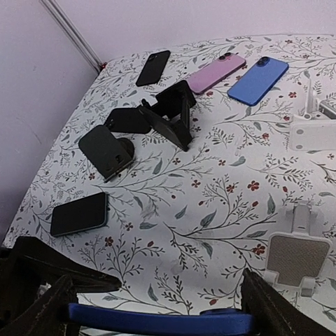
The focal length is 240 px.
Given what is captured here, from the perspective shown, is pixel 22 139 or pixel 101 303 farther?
pixel 22 139

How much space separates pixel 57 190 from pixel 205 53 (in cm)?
50.7

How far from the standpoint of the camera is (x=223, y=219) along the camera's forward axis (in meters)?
0.332

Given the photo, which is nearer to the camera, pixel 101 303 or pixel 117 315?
pixel 117 315

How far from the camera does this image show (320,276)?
0.768 feet

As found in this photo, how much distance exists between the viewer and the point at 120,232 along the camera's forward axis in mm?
393

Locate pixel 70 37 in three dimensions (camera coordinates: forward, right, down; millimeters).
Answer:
(708, -341, -461)

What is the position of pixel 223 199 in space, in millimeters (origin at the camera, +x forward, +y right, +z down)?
(349, 83, 47)

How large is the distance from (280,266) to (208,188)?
17.3 cm

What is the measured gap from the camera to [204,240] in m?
0.327

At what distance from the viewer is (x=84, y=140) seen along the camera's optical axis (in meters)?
0.423

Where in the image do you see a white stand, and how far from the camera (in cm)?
(324, 129), 27.6 cm

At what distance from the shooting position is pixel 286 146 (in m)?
0.348

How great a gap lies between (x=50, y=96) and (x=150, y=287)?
65.8 centimetres

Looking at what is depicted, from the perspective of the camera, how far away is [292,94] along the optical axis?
39.2 cm

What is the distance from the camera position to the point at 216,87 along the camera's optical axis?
0.483 meters

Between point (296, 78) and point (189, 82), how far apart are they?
0.774ft

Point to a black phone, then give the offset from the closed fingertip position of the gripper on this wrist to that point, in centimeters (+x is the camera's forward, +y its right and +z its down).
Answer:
(79, 213), offset (34.8, -17.0, 3.9)
